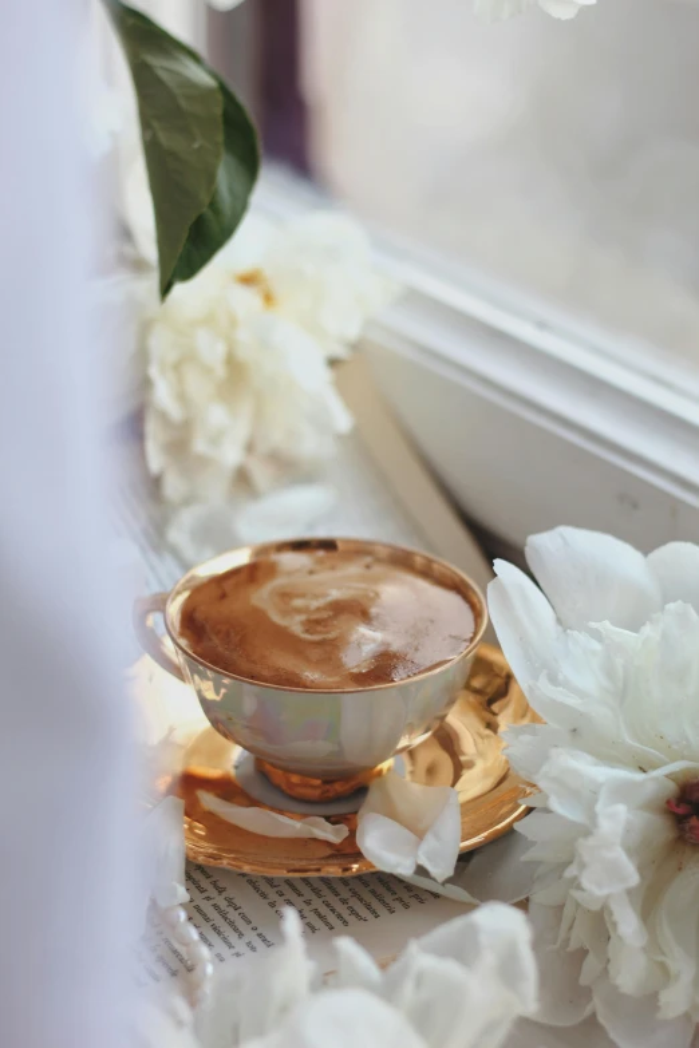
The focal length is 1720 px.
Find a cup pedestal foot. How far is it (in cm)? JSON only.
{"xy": [319, 784], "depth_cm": 55.7}
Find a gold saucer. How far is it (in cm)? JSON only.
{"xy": [421, 764], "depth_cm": 58.1}
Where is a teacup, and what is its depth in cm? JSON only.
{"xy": [314, 712], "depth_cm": 51.6}
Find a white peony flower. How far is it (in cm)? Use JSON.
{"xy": [256, 359], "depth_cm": 73.7}
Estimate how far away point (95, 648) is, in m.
0.399
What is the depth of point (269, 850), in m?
0.536
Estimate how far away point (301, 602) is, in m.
0.554
